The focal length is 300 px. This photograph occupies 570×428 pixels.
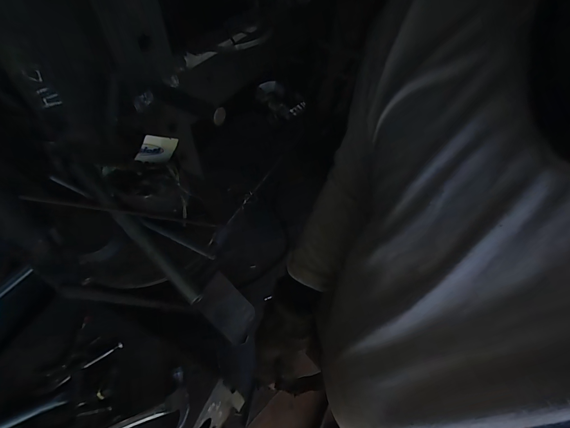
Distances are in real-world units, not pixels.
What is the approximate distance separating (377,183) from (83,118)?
0.603 metres

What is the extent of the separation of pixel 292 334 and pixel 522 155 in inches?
14.05

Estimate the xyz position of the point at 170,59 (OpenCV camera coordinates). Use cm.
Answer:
(-24.2, -32.5, 62.4)

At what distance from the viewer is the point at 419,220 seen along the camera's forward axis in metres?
0.197

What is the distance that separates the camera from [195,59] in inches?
25.96

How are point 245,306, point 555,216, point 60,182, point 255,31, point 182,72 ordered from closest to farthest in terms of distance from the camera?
point 555,216, point 60,182, point 182,72, point 255,31, point 245,306

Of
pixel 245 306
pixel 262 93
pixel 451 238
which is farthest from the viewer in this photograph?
pixel 262 93

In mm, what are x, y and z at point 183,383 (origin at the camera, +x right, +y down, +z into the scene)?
(-217, 361, 632)

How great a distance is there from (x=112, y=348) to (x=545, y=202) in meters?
0.838

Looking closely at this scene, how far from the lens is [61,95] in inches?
21.62

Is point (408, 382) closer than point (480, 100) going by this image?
No

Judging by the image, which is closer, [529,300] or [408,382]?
[529,300]

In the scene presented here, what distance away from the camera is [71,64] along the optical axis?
526mm

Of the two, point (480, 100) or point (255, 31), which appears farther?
point (255, 31)

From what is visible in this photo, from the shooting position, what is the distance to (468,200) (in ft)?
0.564

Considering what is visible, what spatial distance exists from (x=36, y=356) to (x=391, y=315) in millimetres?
856

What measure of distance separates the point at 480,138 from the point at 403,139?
49mm

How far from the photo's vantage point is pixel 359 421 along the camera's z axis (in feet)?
0.893

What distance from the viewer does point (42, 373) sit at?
672 mm

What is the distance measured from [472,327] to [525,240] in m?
0.064

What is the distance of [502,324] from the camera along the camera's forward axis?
0.171 meters

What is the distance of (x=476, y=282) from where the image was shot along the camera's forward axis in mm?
177

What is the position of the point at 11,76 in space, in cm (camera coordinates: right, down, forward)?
(-43.0, -21.6, 46.6)
